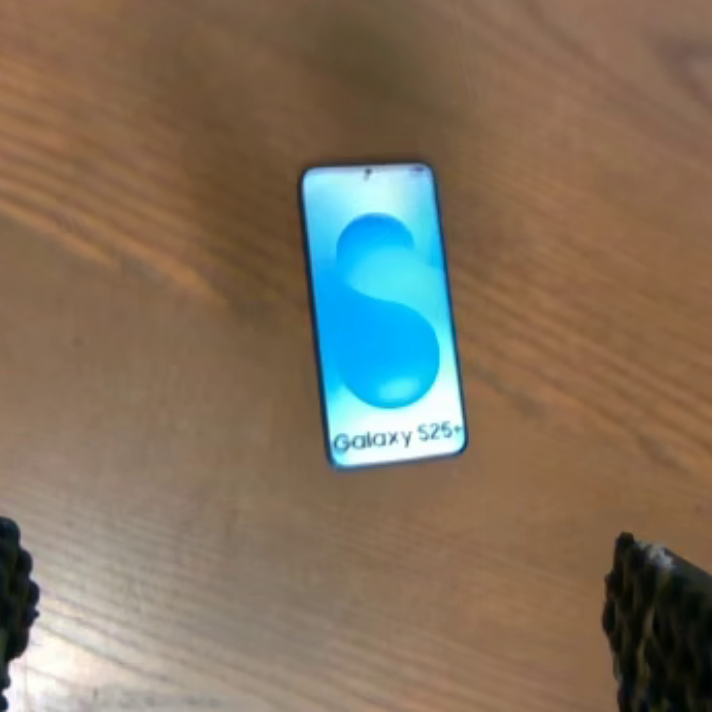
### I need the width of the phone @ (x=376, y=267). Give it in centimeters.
~7.5 centimeters

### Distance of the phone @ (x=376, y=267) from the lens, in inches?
~13.8 inches

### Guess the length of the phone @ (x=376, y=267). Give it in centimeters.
~15.5 centimeters

